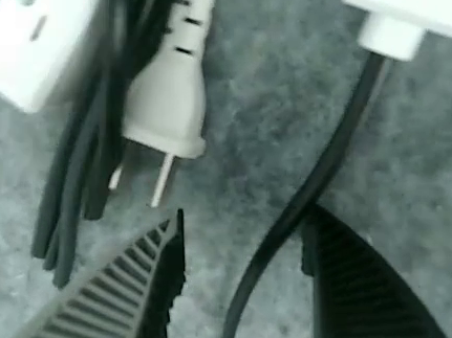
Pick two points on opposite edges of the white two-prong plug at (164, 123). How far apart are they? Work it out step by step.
True size ≈ 5.2 cm
Opposite edges: (159, 199), (172, 3)
Apparent size = sqrt((172 - 159)^2 + (199 - 3)^2) = 196 px
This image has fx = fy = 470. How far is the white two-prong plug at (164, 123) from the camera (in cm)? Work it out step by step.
Distance from the camera = focal length * true size / apparent size = 470 * 5.2 / 196 = 12.5 cm
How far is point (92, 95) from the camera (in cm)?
12.2
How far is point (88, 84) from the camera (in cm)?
12.2
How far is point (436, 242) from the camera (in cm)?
12.0
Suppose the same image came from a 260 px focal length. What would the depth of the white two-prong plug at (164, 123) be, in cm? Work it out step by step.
Distance from the camera = focal length * true size / apparent size = 260 * 5.2 / 196 = 6.9 cm
